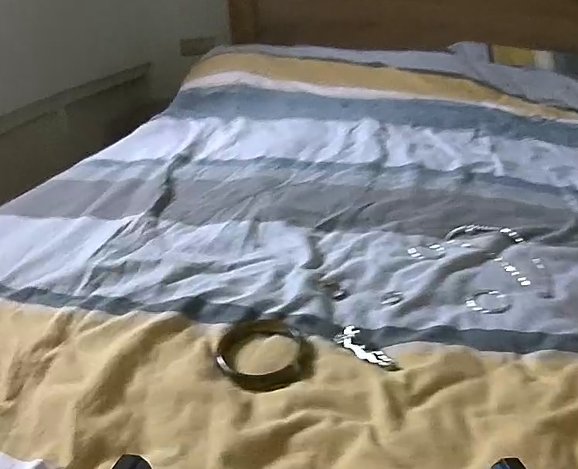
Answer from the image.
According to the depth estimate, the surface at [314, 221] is 59.7 cm from the camera.
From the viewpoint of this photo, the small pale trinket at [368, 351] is 37.7 cm away.
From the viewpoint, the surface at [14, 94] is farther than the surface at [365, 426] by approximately 106.5 cm.
